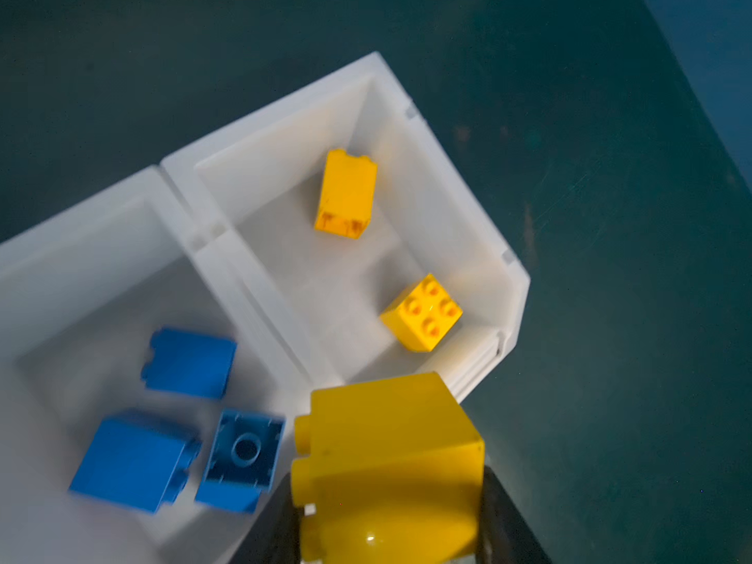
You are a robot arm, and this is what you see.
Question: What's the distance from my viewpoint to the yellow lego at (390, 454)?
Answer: 3.0 inches

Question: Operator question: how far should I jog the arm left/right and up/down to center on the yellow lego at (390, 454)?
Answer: 0.1 inches right / 0.8 inches up

